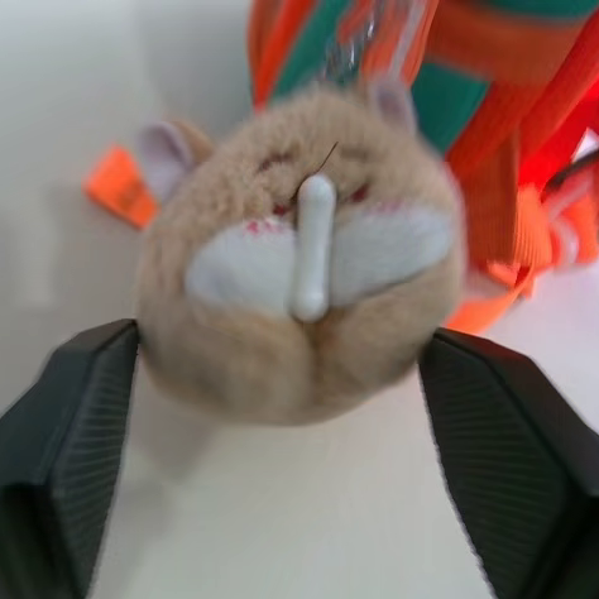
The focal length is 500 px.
the plush toy near (298, 284), width
1) 2.4 inches 2) 1.6 inches

1

What's the depth to the plush toy near (298, 284)?
1) 7.6 inches 2) 3.5 inches 3) 1.6 inches

2

